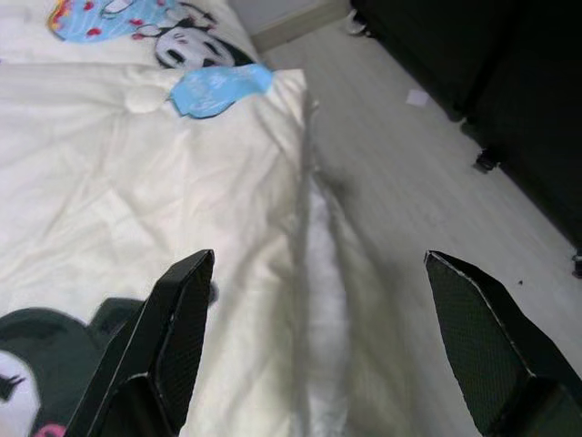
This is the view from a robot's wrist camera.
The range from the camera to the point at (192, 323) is 8.8 cm.
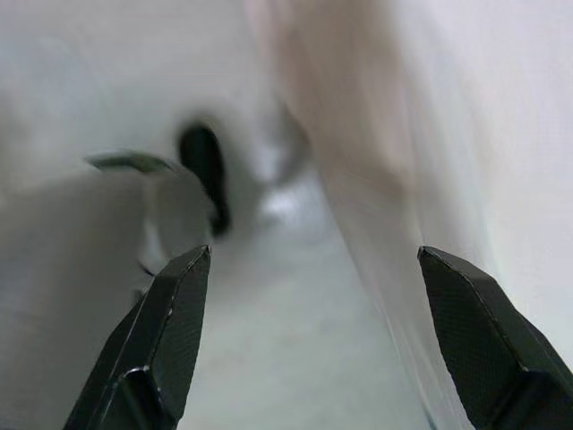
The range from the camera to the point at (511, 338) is 7.0 cm.
